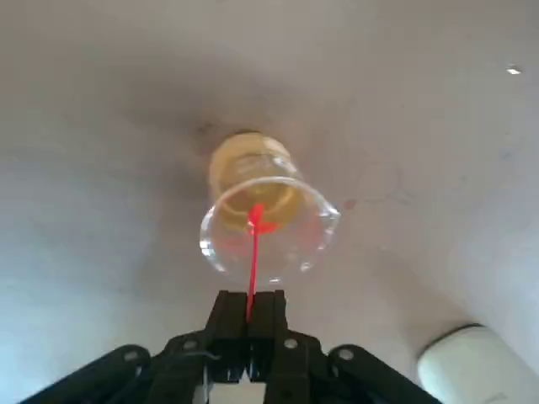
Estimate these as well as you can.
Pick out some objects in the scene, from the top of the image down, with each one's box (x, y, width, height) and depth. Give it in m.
- clear glass beaker: [200, 132, 140, 153]; 0.198 m
- white cylindrical container: [419, 326, 120, 78]; 0.390 m

